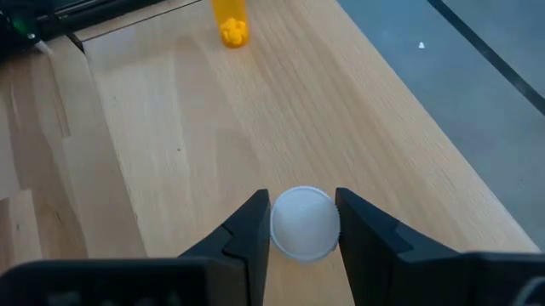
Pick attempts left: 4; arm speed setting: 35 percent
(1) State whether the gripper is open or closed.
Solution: The gripper is partly open, with its fingers on either side of a round white object.
(2) Please report the distance between the lens and the spot seen at (x=304, y=223). Give it in centimeters. Answer in JSON.
Solution: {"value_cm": 9.7}
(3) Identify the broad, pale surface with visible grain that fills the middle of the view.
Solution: It looks like a wooden tabletop.
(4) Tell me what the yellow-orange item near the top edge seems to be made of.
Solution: Shiny plastic
(5) I'd like the distance from the camera to point (x=54, y=116). Give it in centimeters. Answer in JSON.
Solution: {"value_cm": 35.0}
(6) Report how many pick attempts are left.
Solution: There are 4 pick attempts left.
(7) Nearer to camera: point (x=404, y=21), or point (x=498, y=246)? Answer in JSON.
Solution: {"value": "point (x=498, y=246)"}
